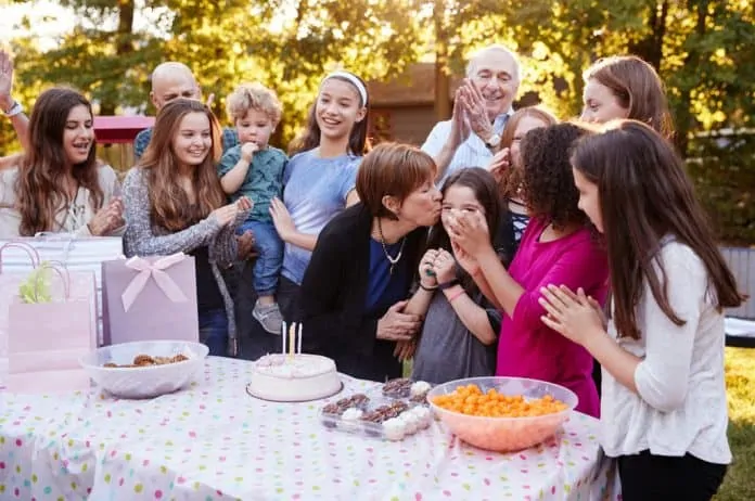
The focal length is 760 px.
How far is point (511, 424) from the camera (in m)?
1.770
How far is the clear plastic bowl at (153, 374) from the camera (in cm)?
219.5
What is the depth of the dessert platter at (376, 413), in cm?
194.3
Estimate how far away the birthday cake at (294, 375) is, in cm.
219.1
